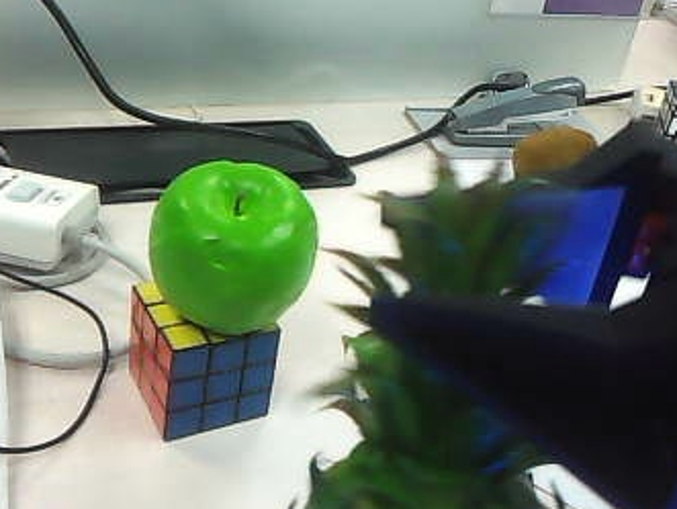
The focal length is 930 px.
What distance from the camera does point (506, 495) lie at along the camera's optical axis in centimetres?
24.9

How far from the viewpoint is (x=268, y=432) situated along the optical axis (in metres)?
0.478

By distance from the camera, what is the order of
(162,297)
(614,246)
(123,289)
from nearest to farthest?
(614,246) < (162,297) < (123,289)

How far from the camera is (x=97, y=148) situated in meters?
0.692

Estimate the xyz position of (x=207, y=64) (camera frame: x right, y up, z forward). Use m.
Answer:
(-0.110, 0.160, 0.780)

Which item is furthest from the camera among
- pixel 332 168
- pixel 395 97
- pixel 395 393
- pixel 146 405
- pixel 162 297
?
pixel 395 97

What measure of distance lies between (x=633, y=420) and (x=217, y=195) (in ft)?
0.813

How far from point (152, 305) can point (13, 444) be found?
0.091m

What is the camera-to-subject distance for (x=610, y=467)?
0.218m

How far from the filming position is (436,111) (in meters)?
0.851

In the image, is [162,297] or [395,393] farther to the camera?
[162,297]

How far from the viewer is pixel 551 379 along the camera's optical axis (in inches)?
8.65

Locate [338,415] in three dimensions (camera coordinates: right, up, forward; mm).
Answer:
(0, -86, 495)

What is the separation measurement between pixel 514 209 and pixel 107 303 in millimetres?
344

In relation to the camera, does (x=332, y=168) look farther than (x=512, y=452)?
Yes

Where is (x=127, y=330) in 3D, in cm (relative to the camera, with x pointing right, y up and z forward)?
(-11.9, -4.3, 52.7)

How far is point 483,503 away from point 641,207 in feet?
0.317

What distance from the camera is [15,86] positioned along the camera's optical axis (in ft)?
2.383

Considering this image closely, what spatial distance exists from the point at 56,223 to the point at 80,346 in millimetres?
72

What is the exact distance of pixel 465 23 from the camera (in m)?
0.850

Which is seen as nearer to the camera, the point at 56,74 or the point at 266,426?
the point at 266,426

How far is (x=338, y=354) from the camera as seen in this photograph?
0.539 m

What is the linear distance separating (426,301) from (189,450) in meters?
0.266
